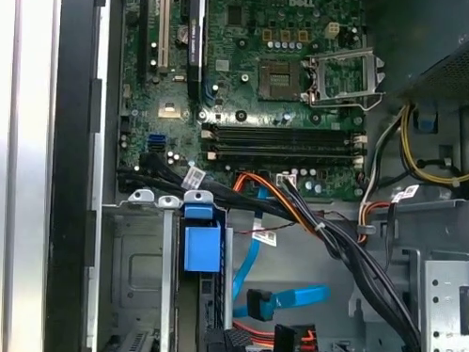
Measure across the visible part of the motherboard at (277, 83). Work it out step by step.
Physical size ≈ 24.3 cm
Endpoints: (123, 77), (367, 88)
Size in the image = sqrt((367 - 123)^2 + (88 - 77)^2) = 244 px
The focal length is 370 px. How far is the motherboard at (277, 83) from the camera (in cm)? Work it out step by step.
Depth = focal length * physical size / size in the image = 370 * 24.3 / 244 = 36.8 cm
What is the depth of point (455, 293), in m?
0.22
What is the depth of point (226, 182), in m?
0.37
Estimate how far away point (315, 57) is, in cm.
37.2
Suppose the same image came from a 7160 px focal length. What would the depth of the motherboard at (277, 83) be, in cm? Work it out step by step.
Depth = focal length * physical size / size in the image = 7160 * 24.3 / 244 = 713.1 cm
